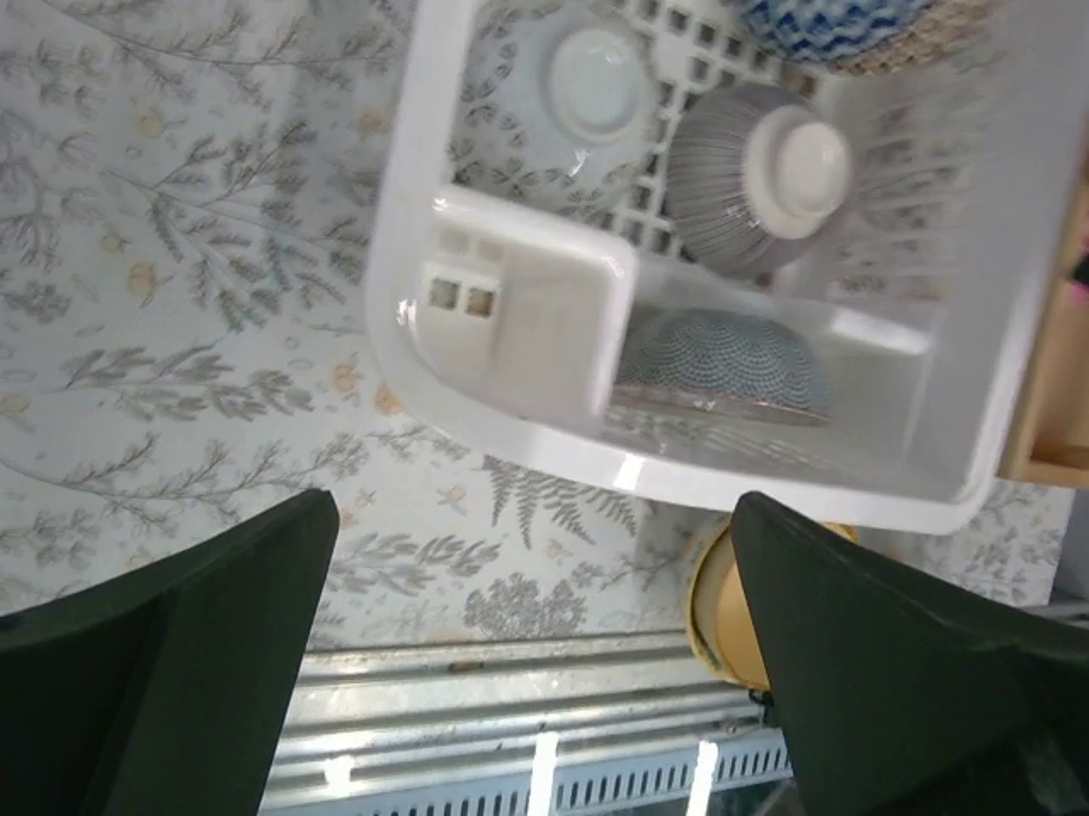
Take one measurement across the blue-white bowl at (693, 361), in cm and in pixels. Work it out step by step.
Physical size ≈ 4.7 cm
Edges: (721, 414), (731, 314)
Apparent size = √((731 - 721)² + (414 - 314)²) = 100 px
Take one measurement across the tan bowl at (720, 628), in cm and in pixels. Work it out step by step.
Physical size ≈ 8.9 cm
Edges: (697, 532), (733, 682)
Apparent size = √((733 - 697)² + (682 - 532)²) = 154 px
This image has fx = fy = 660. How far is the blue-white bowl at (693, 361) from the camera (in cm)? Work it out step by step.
Depth = focal length · physical size / apparent size = 660 · 4.7 / 100 = 31.0 cm
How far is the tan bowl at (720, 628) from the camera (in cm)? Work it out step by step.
Depth = focal length · physical size / apparent size = 660 · 8.9 / 154 = 38.1 cm
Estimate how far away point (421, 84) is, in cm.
19.3
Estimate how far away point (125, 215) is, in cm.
29.1
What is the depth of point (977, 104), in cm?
35.0
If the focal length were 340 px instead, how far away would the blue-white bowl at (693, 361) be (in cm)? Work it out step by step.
Depth = focal length · physical size / apparent size = 340 · 4.7 / 100 = 16.0 cm
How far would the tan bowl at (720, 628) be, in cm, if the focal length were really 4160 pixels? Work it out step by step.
Depth = focal length · physical size / apparent size = 4160 · 8.9 / 154 = 240.4 cm
